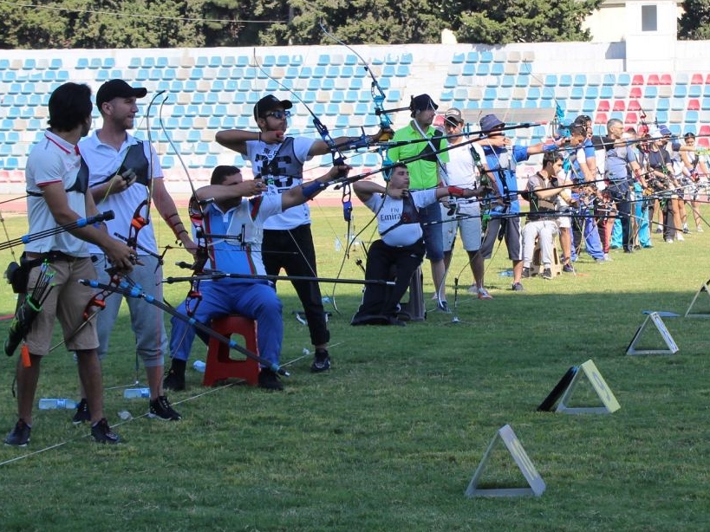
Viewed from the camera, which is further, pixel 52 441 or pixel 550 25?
pixel 550 25

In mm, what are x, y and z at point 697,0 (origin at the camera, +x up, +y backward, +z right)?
(10207, -56076, 13162)

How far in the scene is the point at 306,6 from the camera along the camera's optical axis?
54709mm

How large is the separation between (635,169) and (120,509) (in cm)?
1541

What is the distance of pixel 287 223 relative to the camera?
991 centimetres

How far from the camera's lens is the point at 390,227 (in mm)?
11926

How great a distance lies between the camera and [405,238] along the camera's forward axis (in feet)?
39.3

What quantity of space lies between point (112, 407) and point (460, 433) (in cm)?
225

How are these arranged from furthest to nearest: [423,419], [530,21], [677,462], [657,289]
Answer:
[530,21], [657,289], [423,419], [677,462]

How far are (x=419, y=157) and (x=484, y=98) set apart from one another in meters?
33.8

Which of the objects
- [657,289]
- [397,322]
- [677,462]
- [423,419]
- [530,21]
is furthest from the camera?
[530,21]

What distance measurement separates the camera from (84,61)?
46578 millimetres

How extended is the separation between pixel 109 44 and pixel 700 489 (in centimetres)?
5387

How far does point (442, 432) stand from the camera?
7915 millimetres

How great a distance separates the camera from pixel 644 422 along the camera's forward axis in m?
8.04

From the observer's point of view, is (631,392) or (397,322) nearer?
(631,392)

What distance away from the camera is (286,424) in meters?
8.34

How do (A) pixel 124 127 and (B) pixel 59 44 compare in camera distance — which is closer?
(A) pixel 124 127

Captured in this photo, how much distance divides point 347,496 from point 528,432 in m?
1.61

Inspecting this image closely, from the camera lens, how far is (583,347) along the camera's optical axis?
36.0 feet

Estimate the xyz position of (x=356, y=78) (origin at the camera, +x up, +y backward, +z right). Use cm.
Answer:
(561, -4411, 5)

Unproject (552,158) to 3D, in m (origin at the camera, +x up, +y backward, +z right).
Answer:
(1.22, -16.79, 2.26)

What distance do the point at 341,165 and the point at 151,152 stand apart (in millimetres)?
1284
